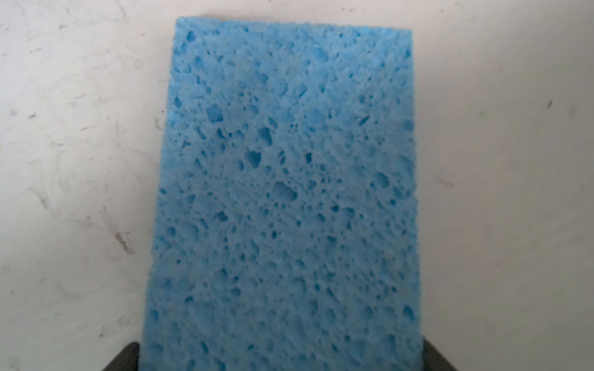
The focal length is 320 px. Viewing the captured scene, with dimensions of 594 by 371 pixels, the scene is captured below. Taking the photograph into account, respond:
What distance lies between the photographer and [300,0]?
0.11m

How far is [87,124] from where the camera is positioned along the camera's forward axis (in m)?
0.10

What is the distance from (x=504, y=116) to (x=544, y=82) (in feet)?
0.06

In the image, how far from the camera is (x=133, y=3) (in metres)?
0.11

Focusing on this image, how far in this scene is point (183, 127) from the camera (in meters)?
0.09

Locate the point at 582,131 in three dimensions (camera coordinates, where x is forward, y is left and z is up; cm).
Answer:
(11.4, -9.5, 1.7)

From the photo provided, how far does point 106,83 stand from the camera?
105mm

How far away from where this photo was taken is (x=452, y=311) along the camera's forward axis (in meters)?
0.10

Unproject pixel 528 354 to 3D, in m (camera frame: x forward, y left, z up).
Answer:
(0.104, -0.069, -0.047)

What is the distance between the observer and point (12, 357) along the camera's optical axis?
0.307ft

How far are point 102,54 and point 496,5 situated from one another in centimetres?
13.9

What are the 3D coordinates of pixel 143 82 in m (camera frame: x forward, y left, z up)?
(0.106, 0.052, 0.033)

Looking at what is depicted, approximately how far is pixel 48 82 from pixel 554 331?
178 mm

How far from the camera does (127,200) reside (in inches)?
3.97

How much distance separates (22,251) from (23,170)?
0.079 feet

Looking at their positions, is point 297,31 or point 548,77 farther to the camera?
point 548,77

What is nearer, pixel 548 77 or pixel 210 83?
pixel 210 83

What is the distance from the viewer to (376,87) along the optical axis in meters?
0.09

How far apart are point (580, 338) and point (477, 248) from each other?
3.8 centimetres

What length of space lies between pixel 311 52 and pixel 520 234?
8.5cm
